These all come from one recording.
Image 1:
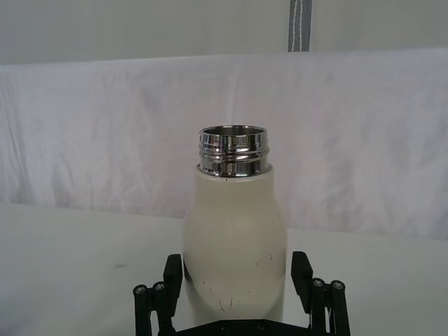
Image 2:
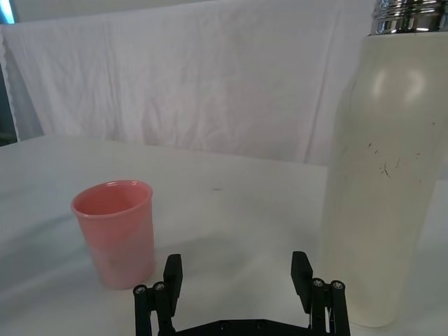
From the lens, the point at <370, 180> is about 0.168 meters away.
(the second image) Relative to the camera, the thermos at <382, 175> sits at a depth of 0.163 meters.
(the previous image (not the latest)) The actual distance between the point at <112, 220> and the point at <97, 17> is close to 0.619 meters.
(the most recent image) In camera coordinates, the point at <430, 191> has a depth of 0.165 meters.
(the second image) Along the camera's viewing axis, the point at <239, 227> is 0.343 meters out.
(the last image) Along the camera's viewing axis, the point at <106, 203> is 0.269 meters out.
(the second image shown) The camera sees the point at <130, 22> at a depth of 0.661 meters.
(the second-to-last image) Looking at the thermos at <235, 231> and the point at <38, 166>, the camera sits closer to the thermos at <235, 231>.
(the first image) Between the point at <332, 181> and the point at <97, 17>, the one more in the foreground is the point at <332, 181>.
